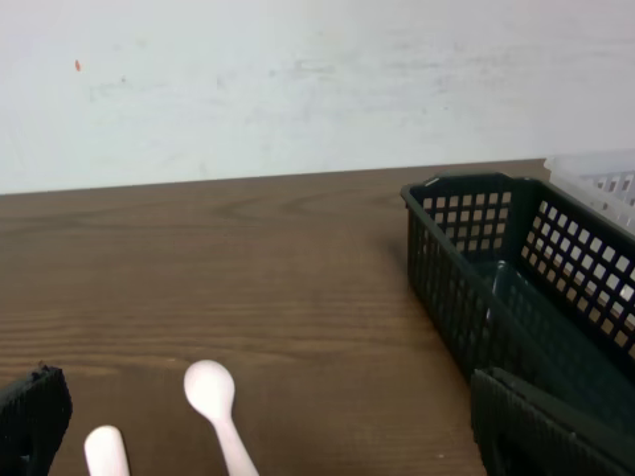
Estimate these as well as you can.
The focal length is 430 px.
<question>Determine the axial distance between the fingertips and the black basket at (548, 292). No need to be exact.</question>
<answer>Approximately 9 inches.</answer>
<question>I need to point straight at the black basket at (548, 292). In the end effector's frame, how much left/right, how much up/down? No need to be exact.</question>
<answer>Move 9 inches to the right and 5 inches down.</answer>
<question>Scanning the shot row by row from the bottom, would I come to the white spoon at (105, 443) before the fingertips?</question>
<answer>Yes.</answer>
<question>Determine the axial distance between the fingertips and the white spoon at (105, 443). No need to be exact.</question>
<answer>Approximately 4 inches.</answer>
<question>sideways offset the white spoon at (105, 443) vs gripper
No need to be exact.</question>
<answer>Something like 4 inches to the left.</answer>
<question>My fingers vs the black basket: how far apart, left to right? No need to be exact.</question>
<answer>9 inches to the right.</answer>
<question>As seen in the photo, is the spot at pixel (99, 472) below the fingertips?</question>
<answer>Yes.</answer>
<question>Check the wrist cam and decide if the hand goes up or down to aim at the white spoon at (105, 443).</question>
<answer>The answer is down.</answer>
